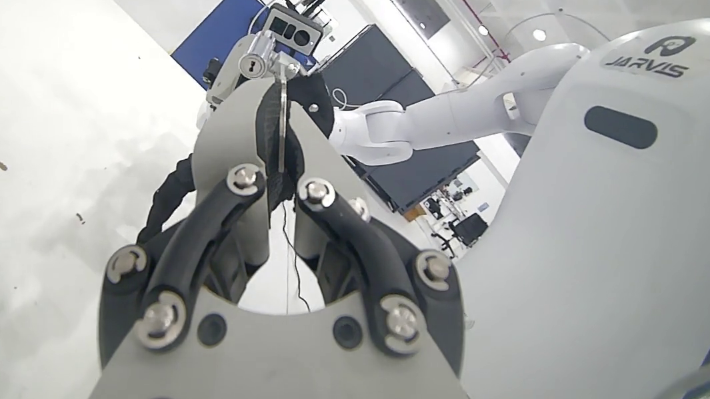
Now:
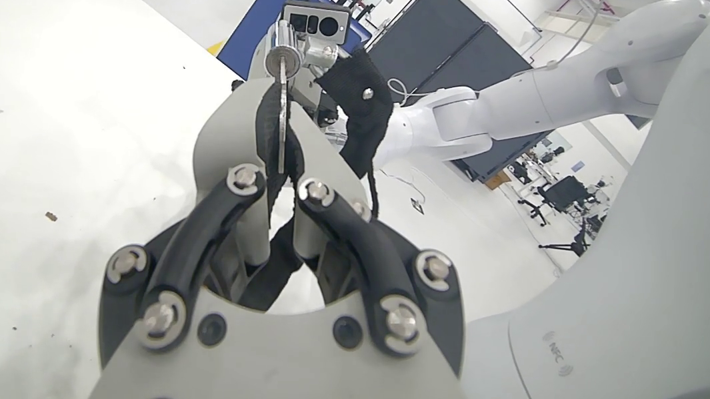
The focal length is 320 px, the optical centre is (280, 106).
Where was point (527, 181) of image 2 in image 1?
[439, 216]
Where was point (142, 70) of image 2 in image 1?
[98, 51]
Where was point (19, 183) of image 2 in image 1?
out of view
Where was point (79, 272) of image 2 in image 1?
[27, 222]
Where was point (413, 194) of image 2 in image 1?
hidden
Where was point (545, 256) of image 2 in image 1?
hidden
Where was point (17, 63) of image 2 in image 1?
out of view
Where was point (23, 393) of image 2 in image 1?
out of view
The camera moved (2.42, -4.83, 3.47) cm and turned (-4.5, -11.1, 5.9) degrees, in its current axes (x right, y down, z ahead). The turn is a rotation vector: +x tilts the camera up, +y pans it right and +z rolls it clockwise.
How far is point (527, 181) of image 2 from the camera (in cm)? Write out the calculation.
Match in image 1: (439, 216)
Lens distortion: too large to triangulate
Estimated depth ≈ 605.9 cm
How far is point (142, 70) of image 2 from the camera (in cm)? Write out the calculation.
Match in image 1: (98, 51)
Lens distortion: small
With the camera's turn undone = (98, 51) rotated by (4.5, 11.1, -5.9) degrees = (165, 45)
Shift in y = 45 − 70 = -25 px
Pixels from centre = 45 − 106 = -61 px
Depth = (focal length × move down − pixels from centre × move ahead) / shift = (320 × (-4.83) − (-61) × 3.47) / (-25) = (-1545.6 − (-211.67)) / (-25) = -1333.93 / (-25) = 53.4 cm
